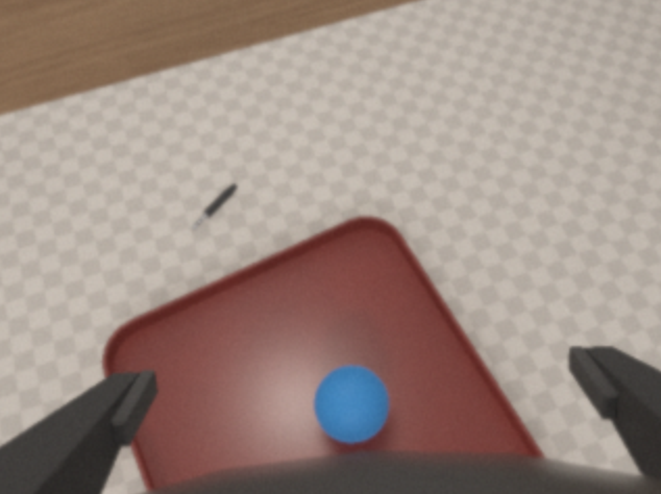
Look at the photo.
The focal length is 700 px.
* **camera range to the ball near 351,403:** 0.377 m.
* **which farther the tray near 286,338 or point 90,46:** Point 90,46.
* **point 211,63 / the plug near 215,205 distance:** 0.138 m.
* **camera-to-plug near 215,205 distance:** 0.487 m.
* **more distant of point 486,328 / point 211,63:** Point 211,63.
